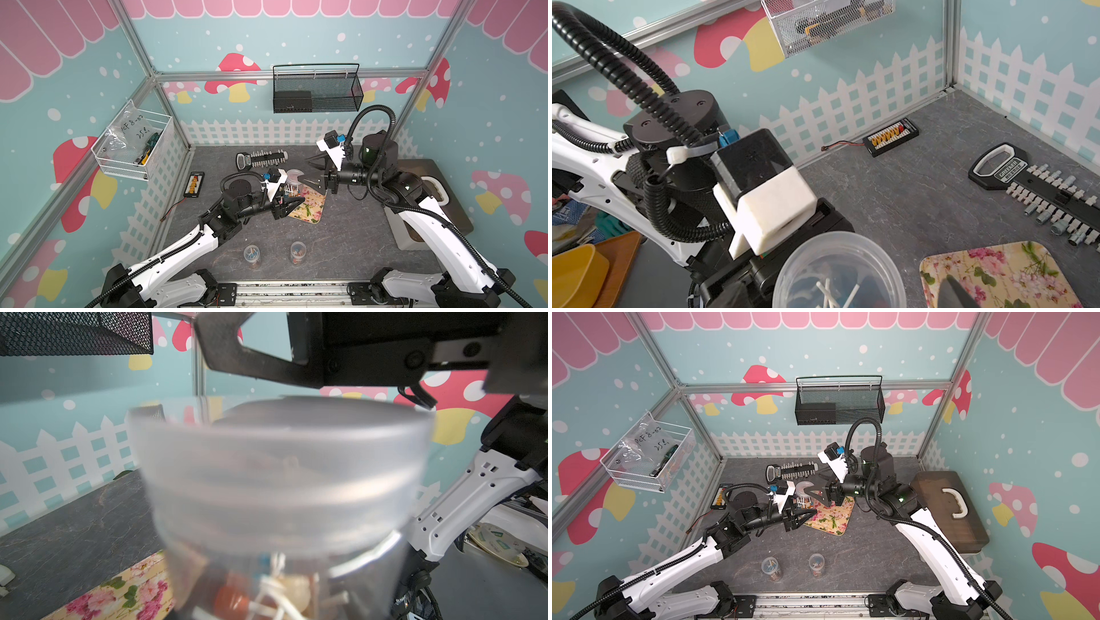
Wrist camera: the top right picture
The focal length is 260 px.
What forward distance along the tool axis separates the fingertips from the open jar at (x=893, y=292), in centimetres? 1.6 cm
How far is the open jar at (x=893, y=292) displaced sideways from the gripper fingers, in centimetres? Right: 2.3 cm
